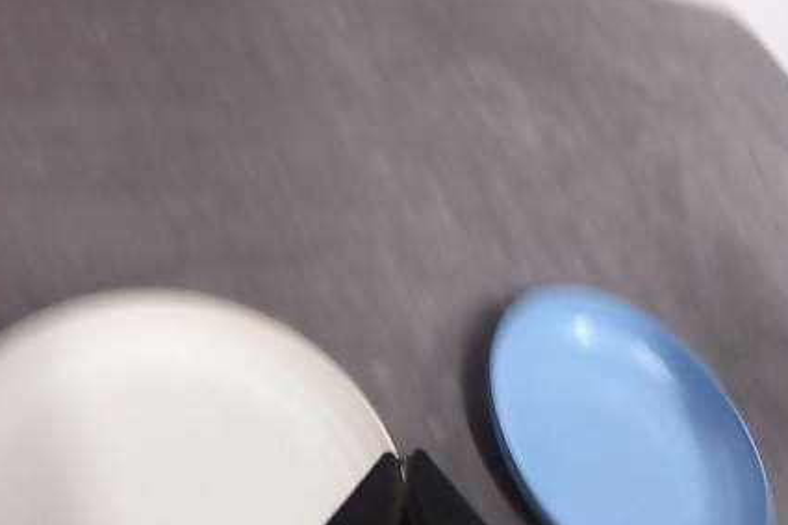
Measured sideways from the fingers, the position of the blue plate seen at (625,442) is 0.131 m to the right.
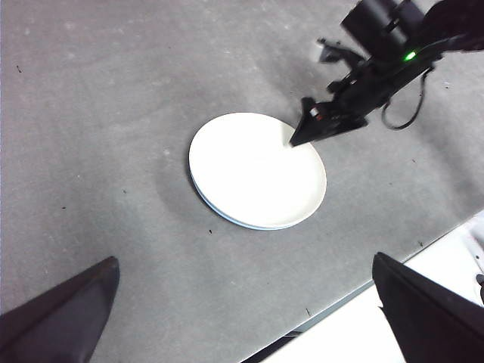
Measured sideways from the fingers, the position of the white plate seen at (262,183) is 0.021 m to the right.
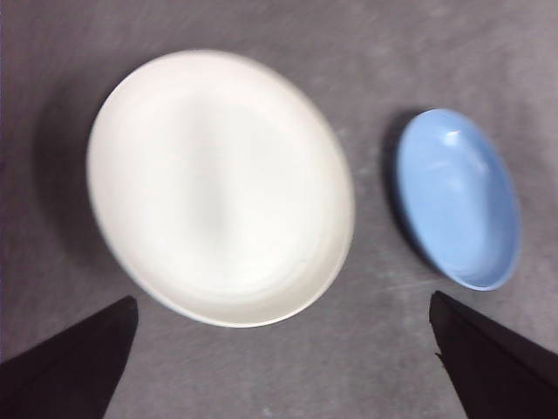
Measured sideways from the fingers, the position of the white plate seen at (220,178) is 0.051 m to the left.
